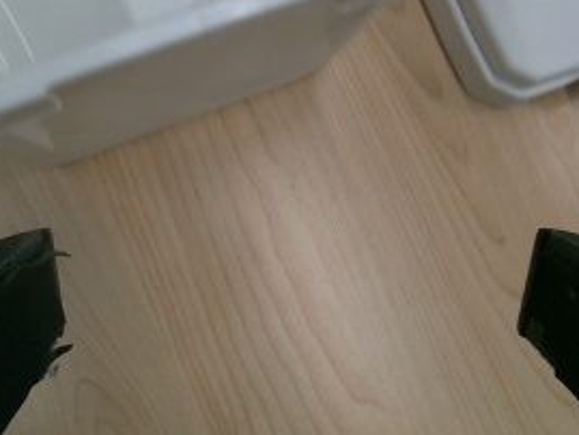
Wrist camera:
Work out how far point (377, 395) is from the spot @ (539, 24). The straight-line distance between point (377, 395) and the spot @ (539, 24) is 19.2cm.
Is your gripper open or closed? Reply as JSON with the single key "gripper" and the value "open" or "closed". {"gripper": "open"}
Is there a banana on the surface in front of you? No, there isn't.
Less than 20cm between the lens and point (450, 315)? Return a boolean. False
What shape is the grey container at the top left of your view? It looks like a rectangular box with straight sides and a raised rim.
